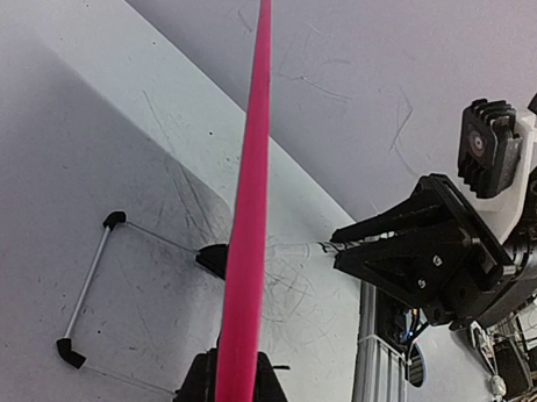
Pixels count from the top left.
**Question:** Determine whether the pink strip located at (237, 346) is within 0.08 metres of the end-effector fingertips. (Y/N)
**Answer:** Y

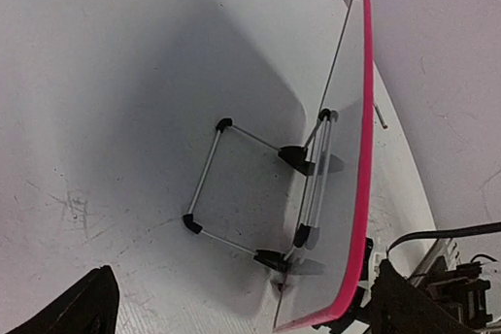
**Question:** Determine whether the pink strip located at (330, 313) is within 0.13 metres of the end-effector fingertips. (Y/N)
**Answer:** Y

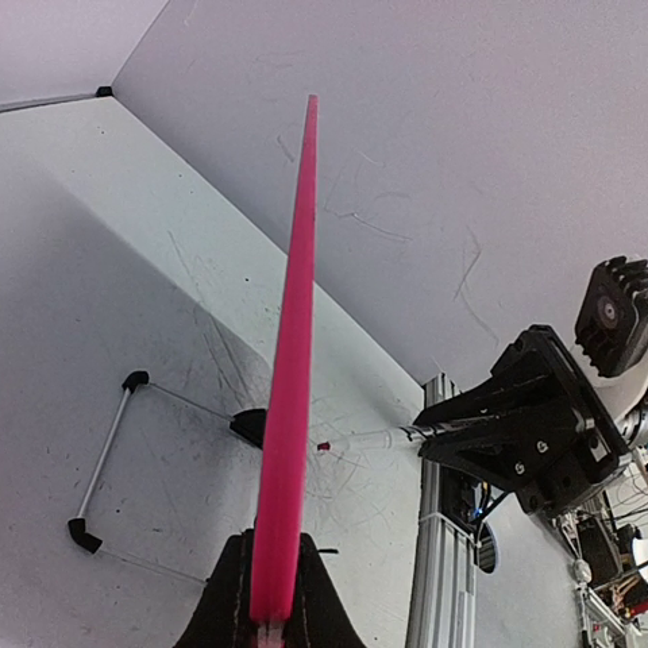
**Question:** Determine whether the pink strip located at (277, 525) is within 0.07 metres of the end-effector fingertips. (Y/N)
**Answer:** Y

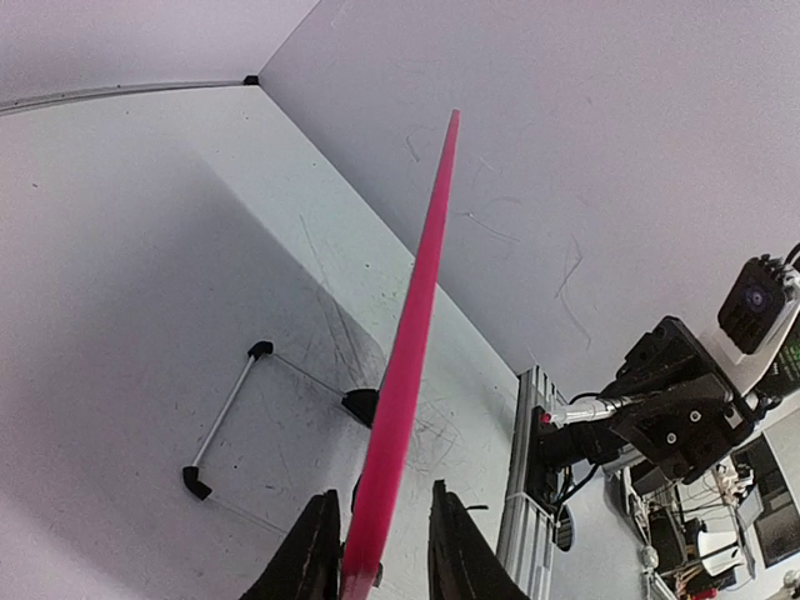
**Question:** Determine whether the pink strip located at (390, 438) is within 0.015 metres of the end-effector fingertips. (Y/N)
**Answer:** N

